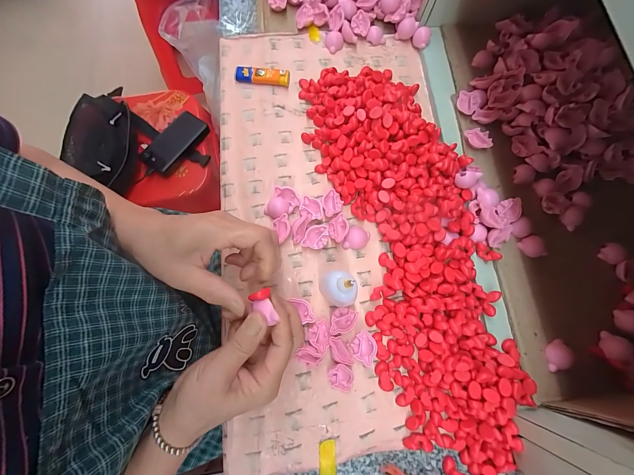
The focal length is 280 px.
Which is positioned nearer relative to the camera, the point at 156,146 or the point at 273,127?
the point at 273,127

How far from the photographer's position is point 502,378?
306 mm

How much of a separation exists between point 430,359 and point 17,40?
2482 millimetres

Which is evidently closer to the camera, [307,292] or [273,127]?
[307,292]

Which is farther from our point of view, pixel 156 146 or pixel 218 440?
pixel 156 146

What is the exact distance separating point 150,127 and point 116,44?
1.571 m

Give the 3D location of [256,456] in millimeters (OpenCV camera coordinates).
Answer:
(-64, 233, 297)

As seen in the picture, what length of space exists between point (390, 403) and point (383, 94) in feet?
1.235

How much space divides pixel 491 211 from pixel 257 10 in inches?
19.03

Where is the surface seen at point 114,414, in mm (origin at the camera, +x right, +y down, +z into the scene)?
(-159, 139, 219)

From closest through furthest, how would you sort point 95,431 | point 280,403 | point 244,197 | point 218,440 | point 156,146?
point 95,431 → point 280,403 → point 244,197 → point 218,440 → point 156,146

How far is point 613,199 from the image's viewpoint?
389 millimetres

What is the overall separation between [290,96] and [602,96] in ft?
1.356

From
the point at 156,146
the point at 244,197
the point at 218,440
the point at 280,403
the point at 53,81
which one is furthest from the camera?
the point at 53,81

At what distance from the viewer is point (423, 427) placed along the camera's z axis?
0.309 m

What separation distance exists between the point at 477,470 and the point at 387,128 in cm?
40.5

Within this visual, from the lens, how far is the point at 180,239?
23.4 centimetres

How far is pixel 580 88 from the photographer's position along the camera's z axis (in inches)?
14.31

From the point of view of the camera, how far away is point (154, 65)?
1.776 meters

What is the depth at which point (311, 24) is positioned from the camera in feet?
1.471

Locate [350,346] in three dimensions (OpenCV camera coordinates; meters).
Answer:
(0.038, 0.125, 0.322)

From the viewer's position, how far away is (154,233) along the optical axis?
24.2 centimetres

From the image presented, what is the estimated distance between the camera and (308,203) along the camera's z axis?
362 mm
